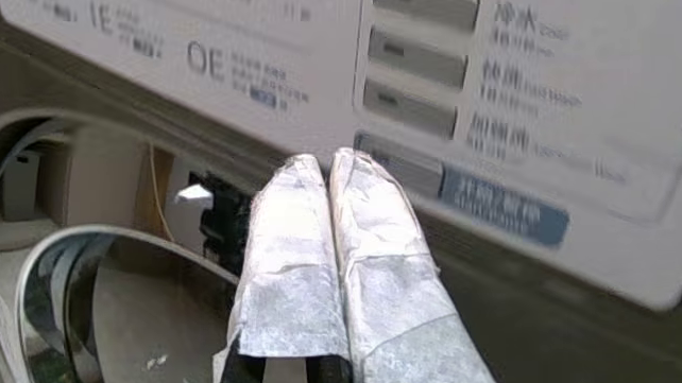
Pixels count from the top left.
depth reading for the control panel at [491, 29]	175 mm
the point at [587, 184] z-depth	182 mm
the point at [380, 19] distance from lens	190 mm
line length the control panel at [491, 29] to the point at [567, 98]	25 mm
